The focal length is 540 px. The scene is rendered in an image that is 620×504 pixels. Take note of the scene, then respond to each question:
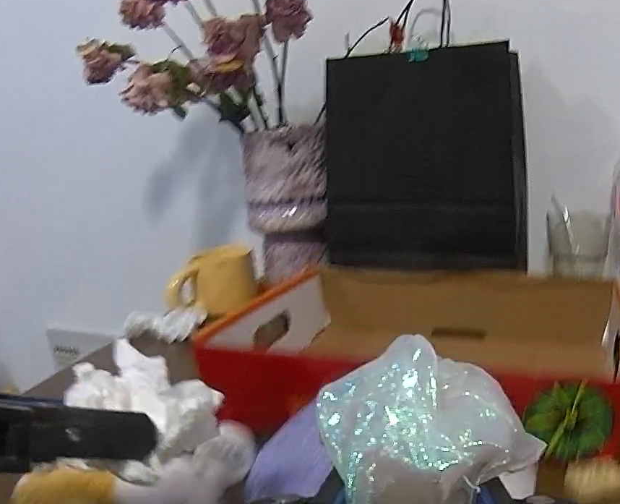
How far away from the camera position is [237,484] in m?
0.341

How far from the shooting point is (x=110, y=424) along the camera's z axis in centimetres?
15.5

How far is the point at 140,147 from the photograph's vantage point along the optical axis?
1.050 metres

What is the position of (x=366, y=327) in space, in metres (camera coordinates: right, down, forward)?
(0.064, 0.084, 0.599)

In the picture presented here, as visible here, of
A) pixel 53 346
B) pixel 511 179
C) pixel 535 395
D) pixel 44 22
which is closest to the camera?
pixel 535 395

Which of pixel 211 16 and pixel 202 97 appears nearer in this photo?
pixel 202 97

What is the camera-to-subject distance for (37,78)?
1194 millimetres

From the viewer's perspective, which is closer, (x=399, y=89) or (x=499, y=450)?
(x=499, y=450)

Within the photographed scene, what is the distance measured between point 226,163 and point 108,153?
335mm

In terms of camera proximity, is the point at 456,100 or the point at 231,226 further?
the point at 231,226

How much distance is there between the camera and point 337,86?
2.273 ft

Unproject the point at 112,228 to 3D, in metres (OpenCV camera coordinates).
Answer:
(-0.441, -0.064, 1.143)

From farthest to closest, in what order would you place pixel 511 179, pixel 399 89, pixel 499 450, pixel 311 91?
pixel 311 91, pixel 399 89, pixel 511 179, pixel 499 450

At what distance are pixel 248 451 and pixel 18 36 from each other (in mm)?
1369

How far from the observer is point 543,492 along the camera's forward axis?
28.0 centimetres

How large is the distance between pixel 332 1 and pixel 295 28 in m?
0.182

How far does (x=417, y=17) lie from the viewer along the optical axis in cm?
72.2

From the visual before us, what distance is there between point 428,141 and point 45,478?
545mm

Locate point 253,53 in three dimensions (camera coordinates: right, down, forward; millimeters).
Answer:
(-80, -257, 663)

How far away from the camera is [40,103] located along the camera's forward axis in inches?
47.33

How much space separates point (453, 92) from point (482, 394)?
556 mm

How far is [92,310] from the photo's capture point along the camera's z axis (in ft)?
4.093

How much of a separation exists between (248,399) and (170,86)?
484 millimetres
